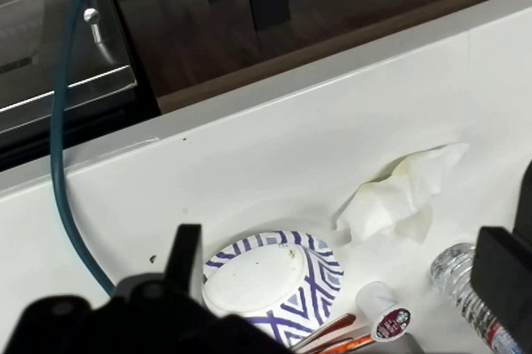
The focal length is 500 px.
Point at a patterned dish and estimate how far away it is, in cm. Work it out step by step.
Location: (273, 276)
Edge pixels: (217, 253), (331, 305)
Apparent size = √((331 - 217)² + (305 - 253)²) = 125 px
Physical size ≈ 12.3 cm
Depth = focal length · physical size / apparent size = 500 · 12.3 / 125 = 49.2 cm
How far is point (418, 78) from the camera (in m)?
0.42
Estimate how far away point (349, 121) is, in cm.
42.0
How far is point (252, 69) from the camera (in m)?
0.42
